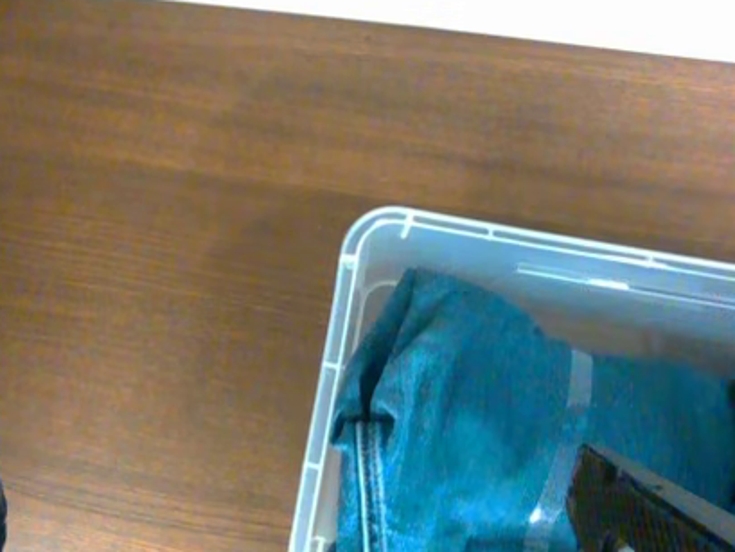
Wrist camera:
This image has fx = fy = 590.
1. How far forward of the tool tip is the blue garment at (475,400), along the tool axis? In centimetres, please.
Roughly 18.9 centimetres
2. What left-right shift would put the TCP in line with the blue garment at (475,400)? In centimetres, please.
Right 10.3 centimetres
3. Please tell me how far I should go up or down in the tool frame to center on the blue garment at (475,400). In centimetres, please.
Down 13.3 centimetres
